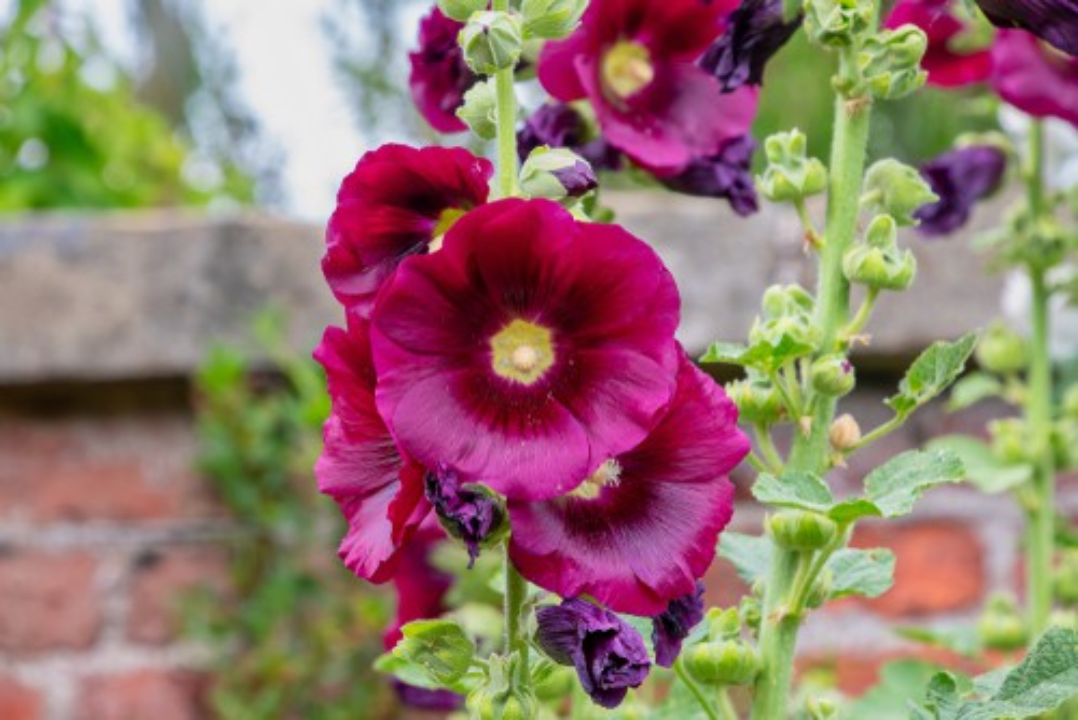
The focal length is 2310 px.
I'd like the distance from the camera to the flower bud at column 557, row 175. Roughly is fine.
~0.72m

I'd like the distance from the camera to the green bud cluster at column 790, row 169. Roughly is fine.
~0.82m

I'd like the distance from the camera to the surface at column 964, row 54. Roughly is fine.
~1.04m

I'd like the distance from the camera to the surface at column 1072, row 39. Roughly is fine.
~0.79m

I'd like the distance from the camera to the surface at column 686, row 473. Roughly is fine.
~0.72m

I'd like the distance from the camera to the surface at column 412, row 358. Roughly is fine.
~0.70m

